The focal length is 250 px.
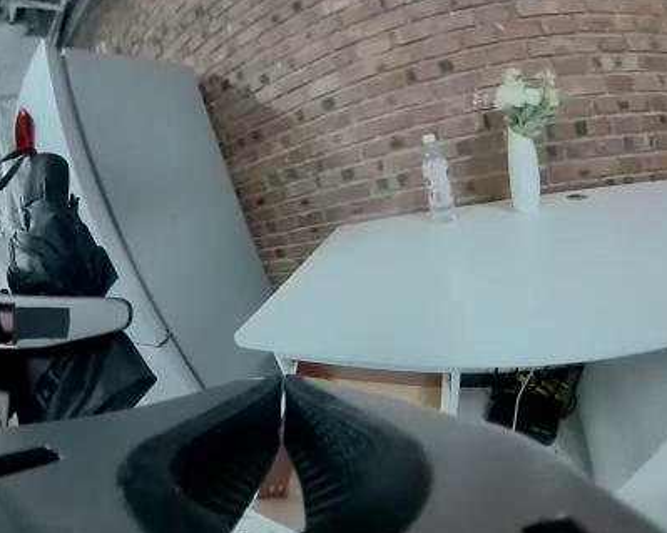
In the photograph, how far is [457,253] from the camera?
0.48m

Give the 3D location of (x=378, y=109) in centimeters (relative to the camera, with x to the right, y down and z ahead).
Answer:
(14.5, -45.2, 66.5)

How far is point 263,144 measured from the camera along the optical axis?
80.7cm

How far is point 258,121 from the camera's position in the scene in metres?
0.77

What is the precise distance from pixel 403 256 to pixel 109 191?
2.213ft

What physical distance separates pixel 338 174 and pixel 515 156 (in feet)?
1.64

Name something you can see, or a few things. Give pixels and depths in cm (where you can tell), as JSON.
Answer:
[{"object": "umbrella", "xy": [50, 259], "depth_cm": 10.1}, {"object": "bottle", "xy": [435, 199], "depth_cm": 61.3}, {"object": "drawer", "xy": [375, 386], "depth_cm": 49.8}, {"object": "table", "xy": [537, 269]}, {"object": "vase", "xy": [524, 164]}]

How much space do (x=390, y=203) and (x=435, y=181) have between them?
0.21 meters

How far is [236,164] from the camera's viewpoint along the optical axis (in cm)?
87.1

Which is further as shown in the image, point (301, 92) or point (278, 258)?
point (278, 258)

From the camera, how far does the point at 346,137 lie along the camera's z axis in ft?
2.39

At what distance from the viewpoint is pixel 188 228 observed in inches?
25.47

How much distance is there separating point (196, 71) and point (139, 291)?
86.7 cm

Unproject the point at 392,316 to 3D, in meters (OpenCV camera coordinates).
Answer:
(0.083, 0.071, 0.359)

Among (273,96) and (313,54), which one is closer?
(313,54)

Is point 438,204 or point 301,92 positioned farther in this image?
point 301,92

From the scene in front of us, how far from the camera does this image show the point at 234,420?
0.07 m

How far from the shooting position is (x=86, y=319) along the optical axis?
0.11 m
